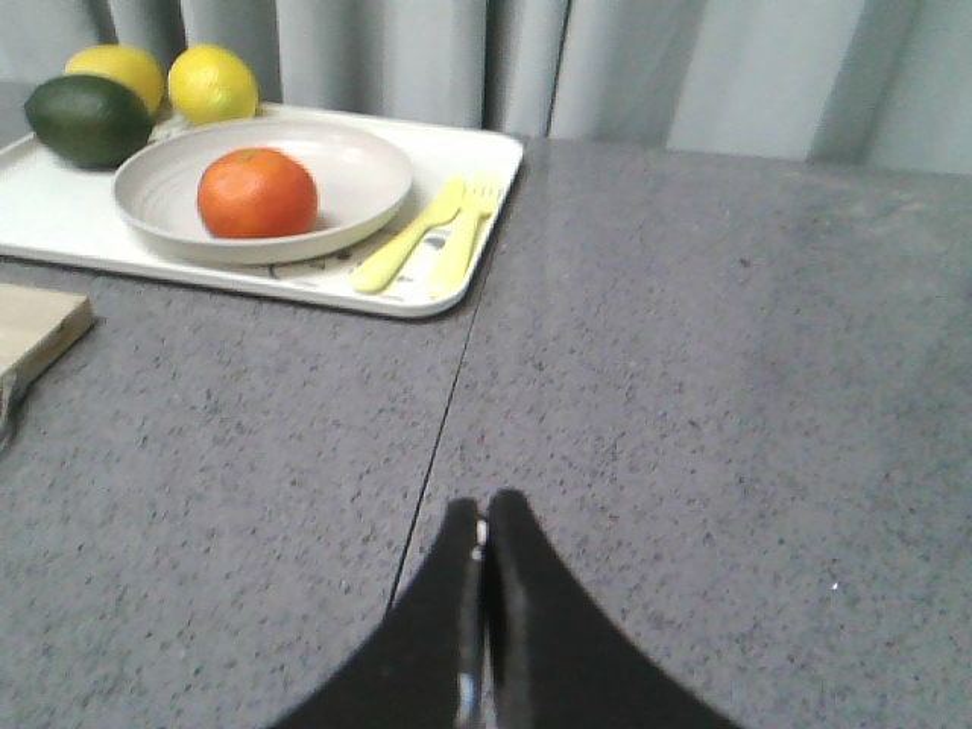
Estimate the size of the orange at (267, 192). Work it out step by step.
Real size ≈ 7.0 cm
Endpoints: (198, 192), (316, 192)
Apparent size = 316 − 198 = 118 px
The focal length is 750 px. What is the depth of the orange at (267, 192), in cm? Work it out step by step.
Depth = focal length × real size ÷ apparent size = 750 × 7.0 ÷ 118 = 44.5 cm
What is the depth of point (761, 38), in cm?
62.1
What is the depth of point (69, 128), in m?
0.542
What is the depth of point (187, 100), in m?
0.597
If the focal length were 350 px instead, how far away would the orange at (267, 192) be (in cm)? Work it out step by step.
Depth = focal length × real size ÷ apparent size = 350 × 7.0 ÷ 118 = 20.8 cm
